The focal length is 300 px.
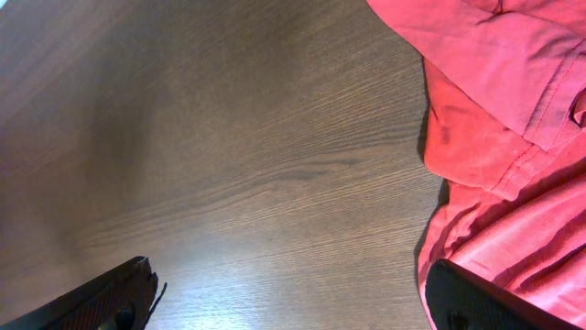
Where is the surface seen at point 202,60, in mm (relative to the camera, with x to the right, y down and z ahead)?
(-102, -121, 346)

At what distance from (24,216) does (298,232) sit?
0.569 m

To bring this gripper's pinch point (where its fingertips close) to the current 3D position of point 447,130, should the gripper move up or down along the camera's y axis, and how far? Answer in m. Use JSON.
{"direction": "up", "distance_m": 0.063}

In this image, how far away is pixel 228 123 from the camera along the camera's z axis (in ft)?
1.137

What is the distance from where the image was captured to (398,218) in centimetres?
28.9

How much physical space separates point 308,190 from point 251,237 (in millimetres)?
99

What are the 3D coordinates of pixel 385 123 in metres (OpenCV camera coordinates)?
(0.089, -0.038, 0.279)

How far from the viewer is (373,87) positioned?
278mm

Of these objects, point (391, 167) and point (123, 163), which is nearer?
point (391, 167)

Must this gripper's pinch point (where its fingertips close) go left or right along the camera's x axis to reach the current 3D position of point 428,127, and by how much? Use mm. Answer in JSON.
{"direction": "right", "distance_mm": 121}

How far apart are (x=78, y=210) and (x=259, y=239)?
1.135 feet

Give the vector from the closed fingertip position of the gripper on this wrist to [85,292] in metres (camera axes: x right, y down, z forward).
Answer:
(-0.047, -0.005, -0.028)

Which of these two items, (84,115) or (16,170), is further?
(16,170)

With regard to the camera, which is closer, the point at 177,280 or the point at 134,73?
the point at 134,73

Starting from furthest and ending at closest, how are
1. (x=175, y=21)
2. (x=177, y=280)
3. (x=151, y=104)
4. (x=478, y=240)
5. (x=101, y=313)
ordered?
(x=177, y=280)
(x=151, y=104)
(x=175, y=21)
(x=478, y=240)
(x=101, y=313)

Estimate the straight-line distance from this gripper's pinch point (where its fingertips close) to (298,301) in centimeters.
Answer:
28.7

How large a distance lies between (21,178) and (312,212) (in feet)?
1.871

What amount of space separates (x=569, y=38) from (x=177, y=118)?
0.383m

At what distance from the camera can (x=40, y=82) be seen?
1.560 ft

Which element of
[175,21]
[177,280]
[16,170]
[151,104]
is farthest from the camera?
[16,170]

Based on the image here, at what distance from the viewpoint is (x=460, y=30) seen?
0.236 m

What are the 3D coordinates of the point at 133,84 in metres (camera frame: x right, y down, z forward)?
(-0.210, -0.106, 0.395)

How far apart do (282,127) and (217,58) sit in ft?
0.367

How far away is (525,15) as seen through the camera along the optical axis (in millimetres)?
222

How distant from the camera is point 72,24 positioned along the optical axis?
42.2 cm

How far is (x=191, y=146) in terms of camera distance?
1.225 ft

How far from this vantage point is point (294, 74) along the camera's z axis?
306 mm
